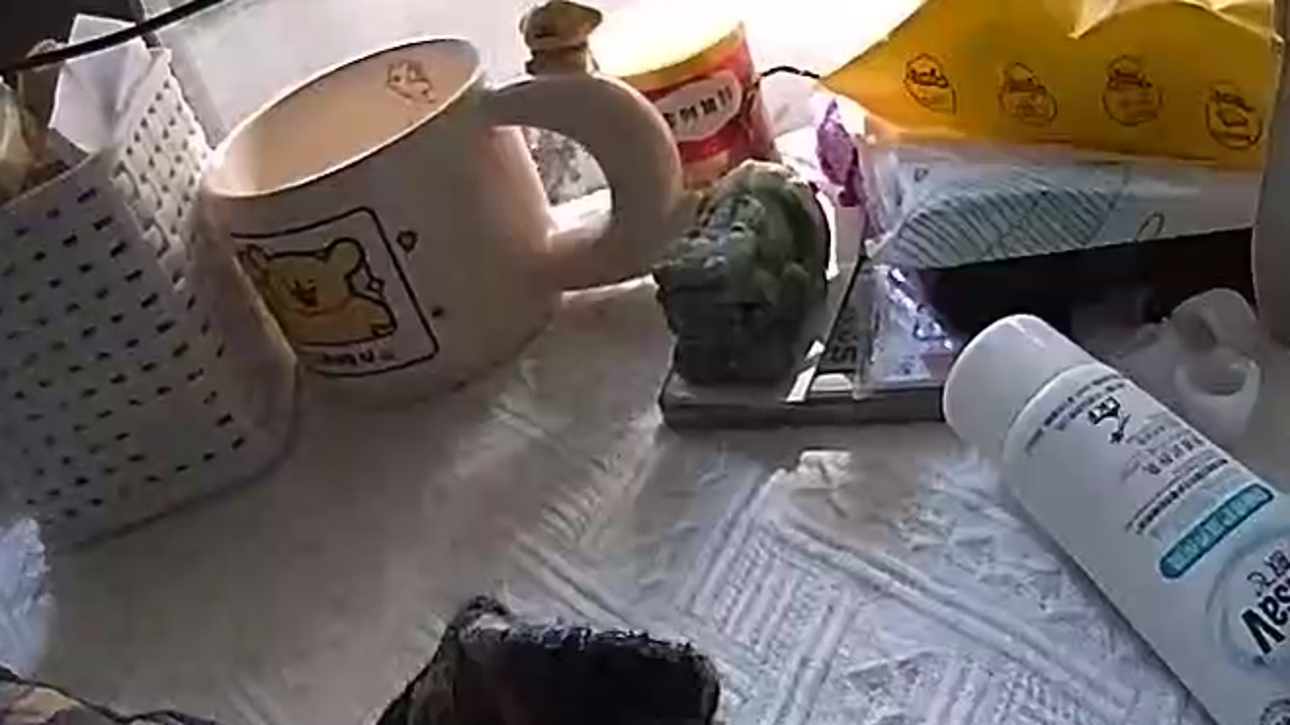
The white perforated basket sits 0.32 m from the camera.
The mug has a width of 0.12 m.
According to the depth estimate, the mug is 0.32 m from the camera.
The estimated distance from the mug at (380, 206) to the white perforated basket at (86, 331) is 0.09 m.
